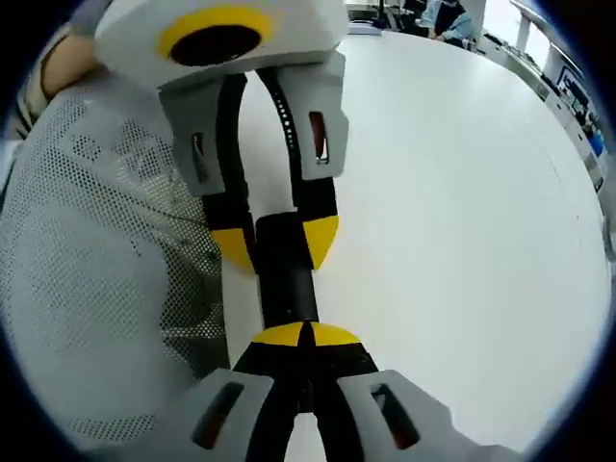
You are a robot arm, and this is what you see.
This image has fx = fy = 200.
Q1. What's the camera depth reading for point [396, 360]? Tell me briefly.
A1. Maybe 4.6 in.

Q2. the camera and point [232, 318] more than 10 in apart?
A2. no

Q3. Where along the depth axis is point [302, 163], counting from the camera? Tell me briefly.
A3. Somewhere near 3.5 in.

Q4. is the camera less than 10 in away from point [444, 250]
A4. yes

